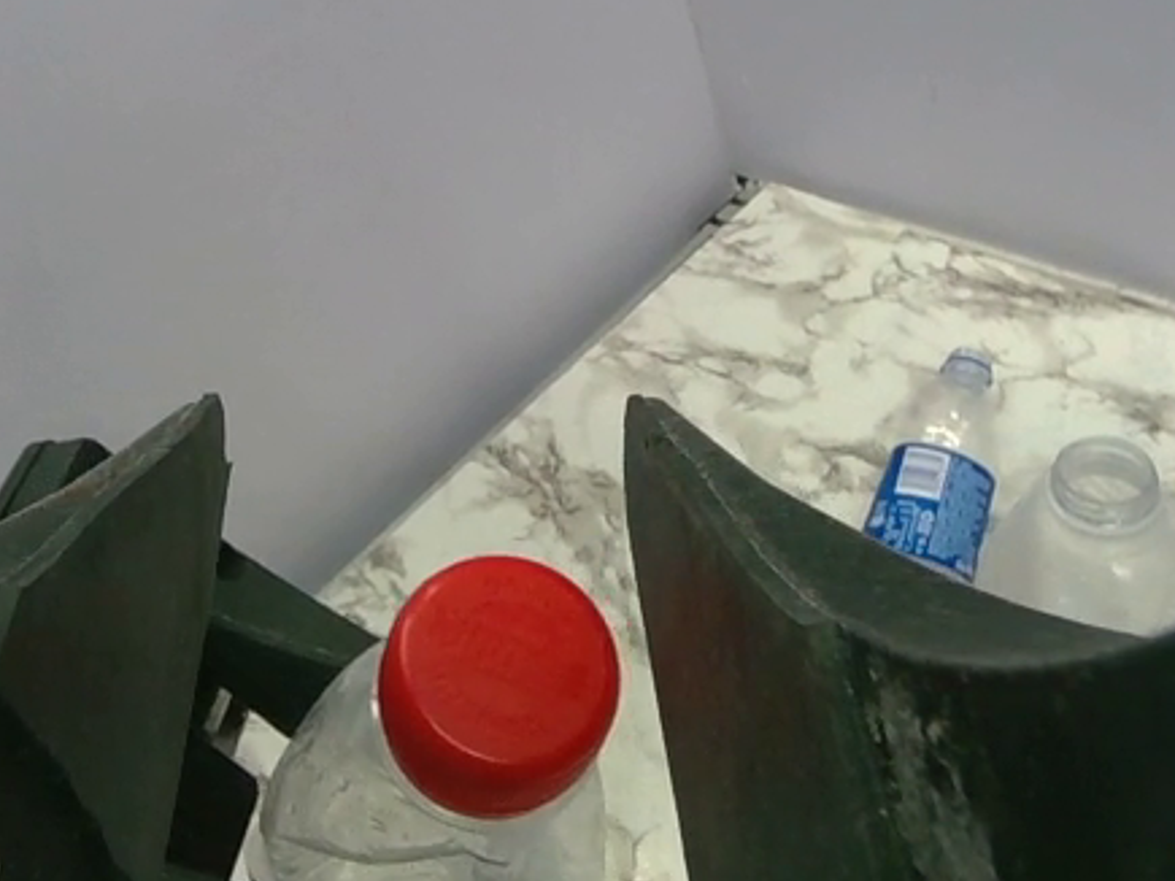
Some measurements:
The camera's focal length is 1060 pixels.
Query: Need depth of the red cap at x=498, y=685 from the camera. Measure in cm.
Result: It's about 13.5 cm away.
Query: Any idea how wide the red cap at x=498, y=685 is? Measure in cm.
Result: It's about 3.1 cm across.
